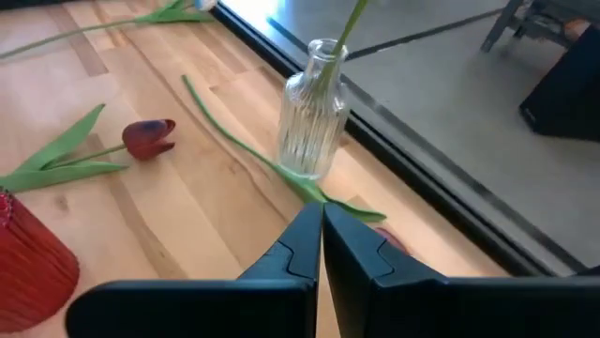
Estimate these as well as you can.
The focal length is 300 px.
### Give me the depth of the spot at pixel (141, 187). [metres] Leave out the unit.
0.273

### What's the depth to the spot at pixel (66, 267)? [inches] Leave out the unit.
8.0

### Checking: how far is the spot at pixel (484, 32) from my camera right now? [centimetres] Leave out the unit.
269.0

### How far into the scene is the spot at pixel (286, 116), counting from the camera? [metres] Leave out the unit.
0.265

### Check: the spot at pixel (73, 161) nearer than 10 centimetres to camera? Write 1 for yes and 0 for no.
0

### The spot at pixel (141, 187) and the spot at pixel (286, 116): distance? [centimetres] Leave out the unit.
14.6

